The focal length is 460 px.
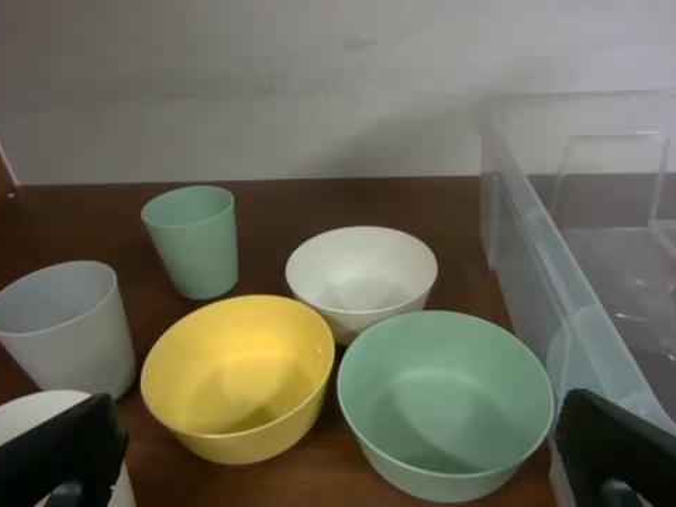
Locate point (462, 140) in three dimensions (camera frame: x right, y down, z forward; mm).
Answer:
(161, -147, 588)

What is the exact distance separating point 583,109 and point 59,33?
1.983 ft

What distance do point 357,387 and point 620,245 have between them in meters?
0.322

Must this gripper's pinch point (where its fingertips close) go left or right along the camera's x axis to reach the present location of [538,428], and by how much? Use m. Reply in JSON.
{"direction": "right", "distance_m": 0.104}

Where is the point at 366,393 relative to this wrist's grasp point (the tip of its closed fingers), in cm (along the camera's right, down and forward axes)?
(1.8, 5.6, 19.8)

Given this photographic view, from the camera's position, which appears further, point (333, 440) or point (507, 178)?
point (507, 178)

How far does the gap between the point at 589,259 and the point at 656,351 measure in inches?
4.70

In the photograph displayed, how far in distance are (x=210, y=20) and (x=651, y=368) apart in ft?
1.842

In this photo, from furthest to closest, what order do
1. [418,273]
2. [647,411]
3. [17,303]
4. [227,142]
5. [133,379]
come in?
1. [227,142]
2. [418,273]
3. [133,379]
4. [17,303]
5. [647,411]

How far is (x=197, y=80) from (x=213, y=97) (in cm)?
2.7

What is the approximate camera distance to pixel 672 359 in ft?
1.036

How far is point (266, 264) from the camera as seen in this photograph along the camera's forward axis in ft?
1.520

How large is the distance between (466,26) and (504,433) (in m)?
0.445

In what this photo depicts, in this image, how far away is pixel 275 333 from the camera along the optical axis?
311 mm

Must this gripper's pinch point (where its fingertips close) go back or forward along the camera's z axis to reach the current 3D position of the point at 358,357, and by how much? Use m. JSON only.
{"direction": "forward", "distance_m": 0.191}

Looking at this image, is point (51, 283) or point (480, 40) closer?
point (51, 283)

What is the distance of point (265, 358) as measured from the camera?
1.042 ft

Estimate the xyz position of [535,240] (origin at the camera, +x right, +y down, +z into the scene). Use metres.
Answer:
(0.110, -0.007, 0.252)

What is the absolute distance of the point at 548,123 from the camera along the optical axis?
422mm

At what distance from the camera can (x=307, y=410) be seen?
0.239 m

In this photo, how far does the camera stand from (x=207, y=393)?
0.986 feet

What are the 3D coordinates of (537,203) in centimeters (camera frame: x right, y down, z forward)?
(12.0, -3.0, 27.3)

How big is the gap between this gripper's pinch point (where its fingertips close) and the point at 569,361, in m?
0.166

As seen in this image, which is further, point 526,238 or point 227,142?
point 227,142

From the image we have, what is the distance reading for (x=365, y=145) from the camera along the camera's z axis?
60.5cm

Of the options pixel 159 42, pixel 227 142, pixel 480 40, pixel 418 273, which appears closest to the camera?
pixel 418 273

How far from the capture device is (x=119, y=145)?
638mm
